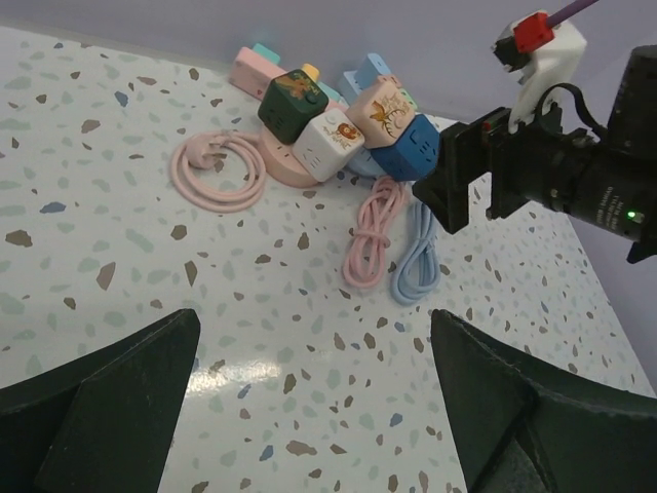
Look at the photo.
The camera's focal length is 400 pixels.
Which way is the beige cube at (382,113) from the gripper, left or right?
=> right
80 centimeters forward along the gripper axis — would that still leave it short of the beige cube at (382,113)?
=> No.
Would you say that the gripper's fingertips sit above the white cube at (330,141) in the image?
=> No.
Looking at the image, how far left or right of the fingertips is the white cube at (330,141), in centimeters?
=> 0.5 right
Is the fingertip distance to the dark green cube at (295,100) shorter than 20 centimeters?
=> No.
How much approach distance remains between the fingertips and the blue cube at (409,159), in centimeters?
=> 31.7
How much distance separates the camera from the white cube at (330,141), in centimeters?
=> 44.1
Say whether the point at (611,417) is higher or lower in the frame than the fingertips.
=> Lower.
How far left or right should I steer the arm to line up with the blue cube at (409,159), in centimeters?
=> 9.8 right
